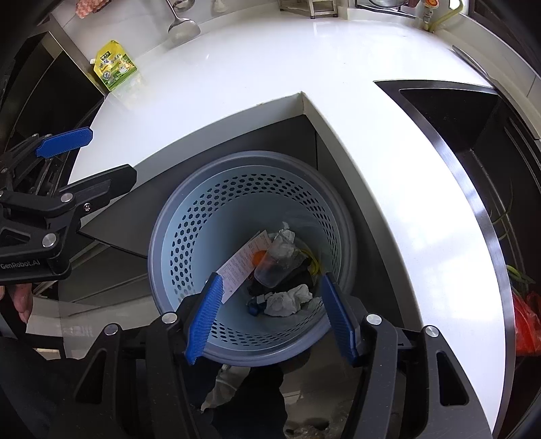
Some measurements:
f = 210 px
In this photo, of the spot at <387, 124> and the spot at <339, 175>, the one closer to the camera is the spot at <387, 124>.
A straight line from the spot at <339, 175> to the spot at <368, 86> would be 12.4cm long.
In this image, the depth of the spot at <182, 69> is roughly 29.8cm.
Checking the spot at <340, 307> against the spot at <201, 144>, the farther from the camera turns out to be the spot at <201, 144>.
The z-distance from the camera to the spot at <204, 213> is 33.6cm.
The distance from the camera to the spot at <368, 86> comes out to 18.2cm.
